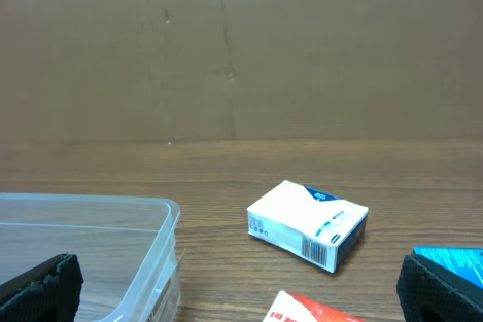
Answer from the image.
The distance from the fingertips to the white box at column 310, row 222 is 26.3 cm.
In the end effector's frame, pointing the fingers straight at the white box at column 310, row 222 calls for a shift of 7.6 cm to the right and 13.8 cm down.
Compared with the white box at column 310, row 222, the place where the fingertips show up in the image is lower.
